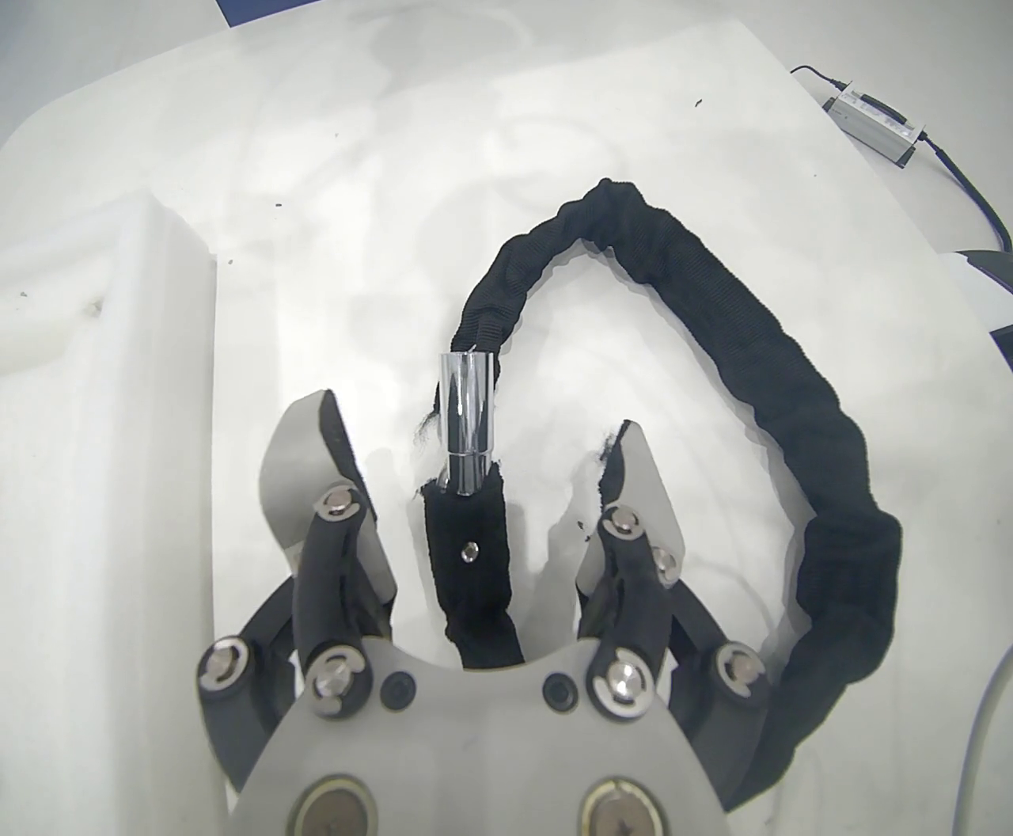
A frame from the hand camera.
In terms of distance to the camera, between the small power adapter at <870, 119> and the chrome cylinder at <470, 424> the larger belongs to the small power adapter.
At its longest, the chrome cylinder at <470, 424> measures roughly five centimetres.
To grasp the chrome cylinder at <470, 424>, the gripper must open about two centimetres.
